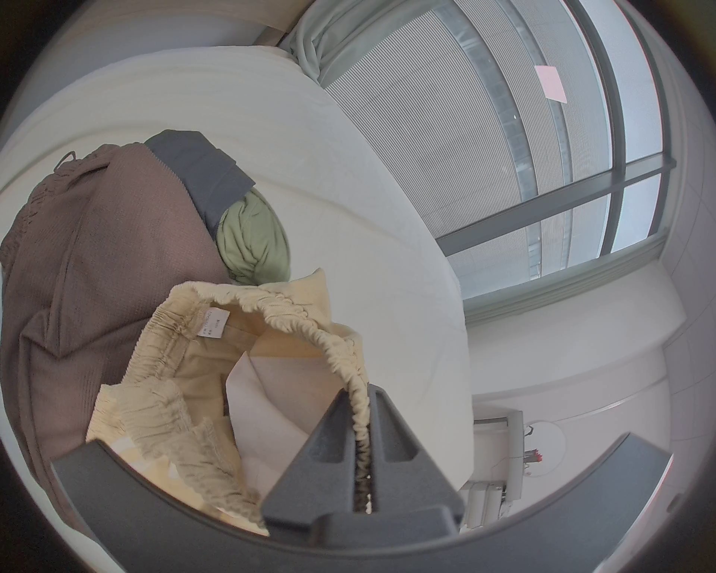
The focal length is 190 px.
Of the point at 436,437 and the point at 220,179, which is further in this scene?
the point at 436,437

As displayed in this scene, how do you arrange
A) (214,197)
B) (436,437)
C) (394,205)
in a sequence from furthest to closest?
(394,205) > (436,437) > (214,197)

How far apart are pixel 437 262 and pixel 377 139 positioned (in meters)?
0.789

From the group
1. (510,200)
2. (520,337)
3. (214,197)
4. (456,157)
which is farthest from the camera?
(520,337)

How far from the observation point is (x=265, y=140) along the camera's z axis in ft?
0.968

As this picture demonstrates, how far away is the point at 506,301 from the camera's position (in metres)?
1.545

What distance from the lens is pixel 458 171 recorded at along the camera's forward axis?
0.984m

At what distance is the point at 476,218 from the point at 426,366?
3.864 ft

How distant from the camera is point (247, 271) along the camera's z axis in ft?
0.690

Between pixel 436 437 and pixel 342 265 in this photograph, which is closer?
pixel 342 265

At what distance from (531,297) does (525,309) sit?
0.171m

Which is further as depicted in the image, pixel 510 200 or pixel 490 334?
pixel 490 334

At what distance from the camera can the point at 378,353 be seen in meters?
0.393

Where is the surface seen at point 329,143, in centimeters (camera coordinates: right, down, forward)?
(-8.2, -42.4, 49.0)

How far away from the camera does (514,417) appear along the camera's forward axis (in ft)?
4.939

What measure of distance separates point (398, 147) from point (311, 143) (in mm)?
755

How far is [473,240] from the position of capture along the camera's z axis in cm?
124.2

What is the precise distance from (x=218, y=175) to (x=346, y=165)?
44.5cm

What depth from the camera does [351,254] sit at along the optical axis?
0.413 m

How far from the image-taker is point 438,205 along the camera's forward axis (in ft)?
3.923

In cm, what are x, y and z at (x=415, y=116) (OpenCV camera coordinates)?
(29.9, -88.8, 77.7)

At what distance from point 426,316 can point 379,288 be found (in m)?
0.300

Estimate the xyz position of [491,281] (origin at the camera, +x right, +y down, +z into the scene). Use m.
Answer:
(1.237, -0.057, 1.574)
